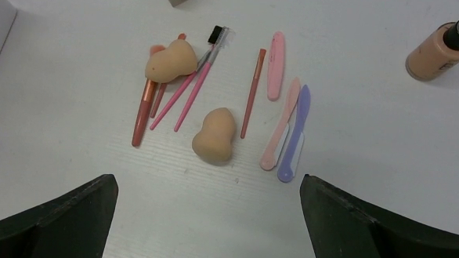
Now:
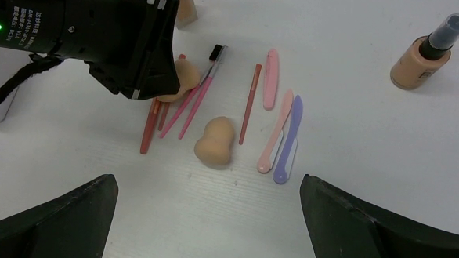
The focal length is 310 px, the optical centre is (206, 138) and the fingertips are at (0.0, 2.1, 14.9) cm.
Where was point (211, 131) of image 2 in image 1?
[210, 124]
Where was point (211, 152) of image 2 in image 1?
[211, 147]
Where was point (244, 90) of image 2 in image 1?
[247, 78]
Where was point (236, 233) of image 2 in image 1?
[236, 234]
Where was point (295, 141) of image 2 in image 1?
[302, 136]
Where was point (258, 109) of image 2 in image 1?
[262, 99]
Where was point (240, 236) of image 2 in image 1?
[240, 238]
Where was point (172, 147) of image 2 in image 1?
[167, 140]
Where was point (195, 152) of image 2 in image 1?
[193, 147]
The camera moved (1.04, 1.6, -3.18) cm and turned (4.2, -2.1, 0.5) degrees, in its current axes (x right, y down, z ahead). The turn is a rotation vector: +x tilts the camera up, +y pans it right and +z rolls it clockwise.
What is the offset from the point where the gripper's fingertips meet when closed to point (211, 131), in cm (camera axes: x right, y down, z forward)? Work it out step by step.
Same point in image 1: (210, 124)
Lens distortion: small
With the camera's turn undone = (210, 124) rotated by (-4.2, 2.1, -0.5) degrees = (221, 147)
Shift in y = 147 - 131 = 16 px
Pixels from centre = 147 - 138 = 9 px
Depth = (focal length * move down - pixels from centre * move ahead) / shift = (310 * 1.6 - 9 * (-3.18)) / 16 = (496 - (-28.62)) / 16 = 524.62 / 16 = 32.8 cm
Right of the camera = (x - centre x) * depth / focal length = (211 - 206) * 32.8 / 310 = 0.5 cm
Down from the camera = (y - centre y) * depth / focal length = (131 - 138) * 32.8 / 310 = -0.7 cm
Offset = (right, down, depth) - fingertips = (0.5, -0.7, 32.8) - (0.0, 2.1, 14.9) = (0.5, -2.8, 17.9) cm
Is that point where the fingertips would close? no
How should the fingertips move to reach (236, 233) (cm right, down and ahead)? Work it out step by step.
Same point in image 1: (236, 234)
Lens distortion: small
With the camera's turn undone = (236, 234) rotated by (-4.2, 2.1, -0.5) degrees = (249, 260)
Shift in y = 260 - 233 = 27 px
Pixels from centre = 260 - 138 = 122 px
Depth = (focal length * move down - pixels from centre * move ahead) / shift = (310 * 1.6 - 122 * (-3.18)) / 27 = (496 - (-387.96)) / 27 = 883.96 / 27 = 32.7 cm
Right of the camera = (x - centre x) * depth / focal length = (236 - 206) * 32.7 / 310 = 3.2 cm
Down from the camera = (y - centre y) * depth / focal length = (233 - 138) * 32.7 / 310 = 10.0 cm
Offset = (right, down, depth) - fingertips = (3.2, 10.0, 32.7) - (0.0, 2.1, 14.9) = (3.2, 7.9, 17.8) cm
Is that point where the fingertips would close? no
